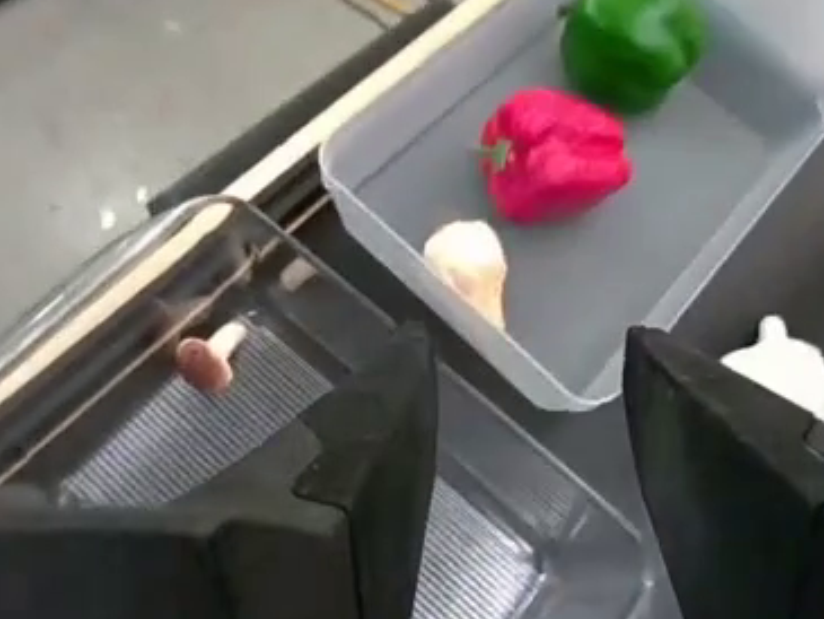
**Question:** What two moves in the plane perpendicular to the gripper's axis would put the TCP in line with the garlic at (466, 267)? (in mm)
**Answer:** 11 millimeters left, 91 millimeters down.

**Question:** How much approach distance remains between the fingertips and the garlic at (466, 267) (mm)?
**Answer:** 250 millimeters.

